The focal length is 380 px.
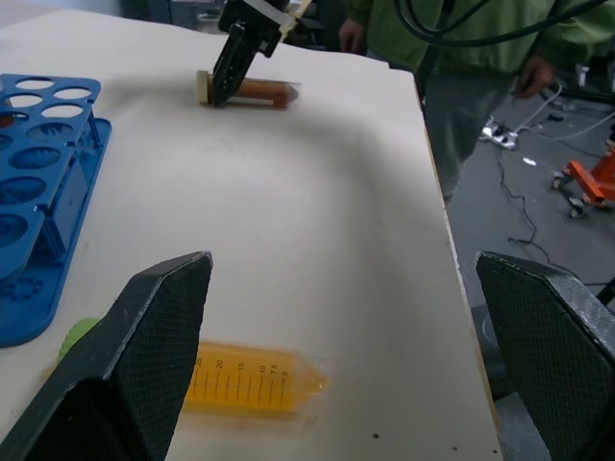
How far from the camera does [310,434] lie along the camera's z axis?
16.7cm

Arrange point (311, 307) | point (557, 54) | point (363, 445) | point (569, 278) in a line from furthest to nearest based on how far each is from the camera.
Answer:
point (557, 54) > point (311, 307) > point (363, 445) > point (569, 278)

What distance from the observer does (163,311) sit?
2.80 inches

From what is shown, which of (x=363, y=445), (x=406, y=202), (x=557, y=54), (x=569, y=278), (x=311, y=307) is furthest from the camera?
(x=557, y=54)

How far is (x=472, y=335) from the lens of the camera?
0.722 feet

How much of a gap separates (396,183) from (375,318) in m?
0.16

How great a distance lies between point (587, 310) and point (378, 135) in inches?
14.29

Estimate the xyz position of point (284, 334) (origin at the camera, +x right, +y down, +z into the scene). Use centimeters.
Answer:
(-1.2, 5.5, 20.4)

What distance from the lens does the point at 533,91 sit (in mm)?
868

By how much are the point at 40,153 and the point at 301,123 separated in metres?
0.24

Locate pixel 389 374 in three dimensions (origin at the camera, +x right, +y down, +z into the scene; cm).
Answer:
(4.2, 7.3, 19.4)

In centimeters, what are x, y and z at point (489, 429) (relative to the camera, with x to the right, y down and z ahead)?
(8.7, 9.4, 17.9)

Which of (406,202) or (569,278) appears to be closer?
(569,278)

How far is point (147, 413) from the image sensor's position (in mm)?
63

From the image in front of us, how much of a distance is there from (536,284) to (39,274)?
24.0 cm

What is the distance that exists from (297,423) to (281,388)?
17 mm

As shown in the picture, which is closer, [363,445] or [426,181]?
[363,445]

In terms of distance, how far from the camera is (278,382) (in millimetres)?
172

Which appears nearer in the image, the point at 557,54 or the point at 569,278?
the point at 569,278

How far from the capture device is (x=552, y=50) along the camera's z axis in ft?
2.72

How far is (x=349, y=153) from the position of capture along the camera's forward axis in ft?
1.21

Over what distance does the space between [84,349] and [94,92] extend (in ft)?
1.04

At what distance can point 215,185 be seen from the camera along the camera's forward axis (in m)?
0.30
